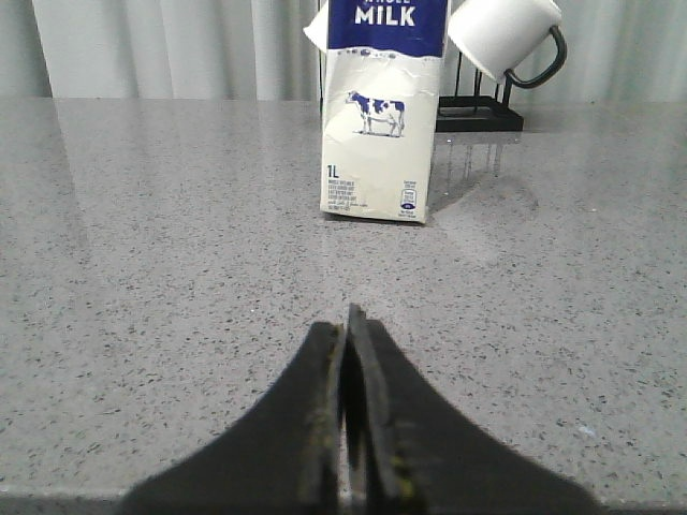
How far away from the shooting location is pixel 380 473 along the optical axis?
0.068 metres

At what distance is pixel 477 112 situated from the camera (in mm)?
663

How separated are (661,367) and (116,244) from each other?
1.008 ft

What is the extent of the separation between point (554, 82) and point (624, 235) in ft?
1.567

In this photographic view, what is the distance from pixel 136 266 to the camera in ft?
1.023

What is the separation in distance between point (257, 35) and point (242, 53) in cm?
3.7

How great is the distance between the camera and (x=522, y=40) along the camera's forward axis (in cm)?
52.5

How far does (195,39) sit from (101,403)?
61.4 centimetres

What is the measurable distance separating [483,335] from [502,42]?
0.374 m

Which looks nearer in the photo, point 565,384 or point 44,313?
point 565,384

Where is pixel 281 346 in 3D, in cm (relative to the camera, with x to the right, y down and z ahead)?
(-2.9, 5.2, 24.2)

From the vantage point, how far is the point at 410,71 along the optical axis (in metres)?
0.316

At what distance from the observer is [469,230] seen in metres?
0.355

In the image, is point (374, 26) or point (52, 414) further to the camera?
point (374, 26)

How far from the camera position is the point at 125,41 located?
2.410 ft

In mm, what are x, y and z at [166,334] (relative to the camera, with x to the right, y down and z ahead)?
(-84, 48, 251)

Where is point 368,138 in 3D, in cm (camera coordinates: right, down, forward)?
(1.6, -6.1, 33.7)

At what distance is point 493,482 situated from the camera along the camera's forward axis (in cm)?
6.0

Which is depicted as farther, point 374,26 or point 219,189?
point 219,189

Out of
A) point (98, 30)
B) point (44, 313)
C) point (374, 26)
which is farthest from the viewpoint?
point (98, 30)

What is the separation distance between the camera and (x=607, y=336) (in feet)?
0.815

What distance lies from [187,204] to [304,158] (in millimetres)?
143

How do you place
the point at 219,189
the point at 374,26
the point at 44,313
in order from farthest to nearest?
the point at 219,189
the point at 374,26
the point at 44,313
